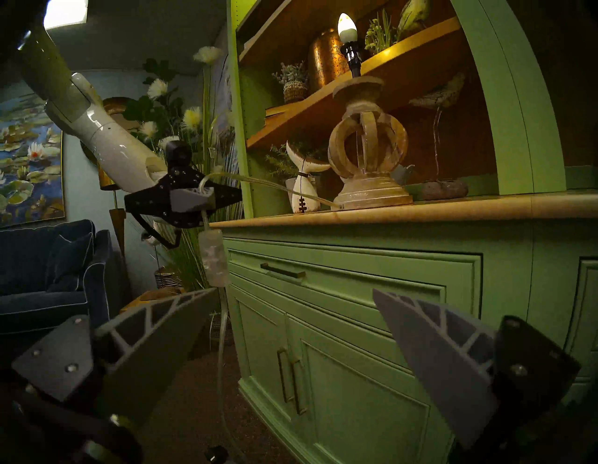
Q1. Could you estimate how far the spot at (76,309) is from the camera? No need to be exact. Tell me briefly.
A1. 976 millimetres.

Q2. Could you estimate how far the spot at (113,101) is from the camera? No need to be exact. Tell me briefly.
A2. 1765 millimetres.

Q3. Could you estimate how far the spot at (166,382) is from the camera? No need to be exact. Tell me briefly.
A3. 67 millimetres.

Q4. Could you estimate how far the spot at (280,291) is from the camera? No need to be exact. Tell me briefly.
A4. 560 millimetres.

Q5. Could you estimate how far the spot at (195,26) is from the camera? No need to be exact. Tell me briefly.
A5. 1589 millimetres.

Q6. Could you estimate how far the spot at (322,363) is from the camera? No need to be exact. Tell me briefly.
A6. 472 millimetres.

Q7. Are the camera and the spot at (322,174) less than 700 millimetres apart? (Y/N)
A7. N

